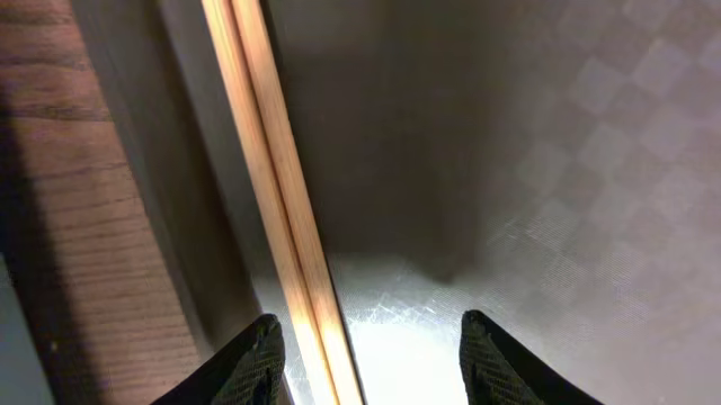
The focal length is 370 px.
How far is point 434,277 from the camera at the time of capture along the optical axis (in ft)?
0.361

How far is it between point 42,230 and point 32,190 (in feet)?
0.040

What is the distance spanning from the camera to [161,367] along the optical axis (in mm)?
118

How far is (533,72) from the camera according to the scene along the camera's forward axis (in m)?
0.099

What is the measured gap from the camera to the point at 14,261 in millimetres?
112

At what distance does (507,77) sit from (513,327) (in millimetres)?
75

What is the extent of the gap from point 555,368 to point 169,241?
12.6 cm

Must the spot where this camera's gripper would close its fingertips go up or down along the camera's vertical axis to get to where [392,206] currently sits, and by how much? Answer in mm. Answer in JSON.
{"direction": "up", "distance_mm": 33}

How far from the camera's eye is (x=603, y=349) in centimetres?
11.3

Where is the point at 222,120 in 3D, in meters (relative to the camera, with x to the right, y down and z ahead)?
(-0.039, -0.023, 0.101)

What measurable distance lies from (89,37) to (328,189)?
7.7 centimetres

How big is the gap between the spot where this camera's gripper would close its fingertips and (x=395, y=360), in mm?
28

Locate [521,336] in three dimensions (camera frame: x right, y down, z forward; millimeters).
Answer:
(49, 42, 113)

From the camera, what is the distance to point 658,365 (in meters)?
0.114

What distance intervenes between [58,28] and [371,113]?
0.089 metres

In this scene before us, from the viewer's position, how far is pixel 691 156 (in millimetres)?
102

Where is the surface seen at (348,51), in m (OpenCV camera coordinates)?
(-0.004, -0.041, 0.098)

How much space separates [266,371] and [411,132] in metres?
0.071

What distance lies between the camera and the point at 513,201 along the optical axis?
0.105 metres

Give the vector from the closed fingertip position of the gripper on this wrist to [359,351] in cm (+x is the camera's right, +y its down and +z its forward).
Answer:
(0.0, 1.3, 1.9)

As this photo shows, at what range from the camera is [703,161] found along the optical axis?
0.102 meters

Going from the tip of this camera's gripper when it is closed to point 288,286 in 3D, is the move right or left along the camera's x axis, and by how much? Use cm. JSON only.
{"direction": "left", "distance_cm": 2.1}
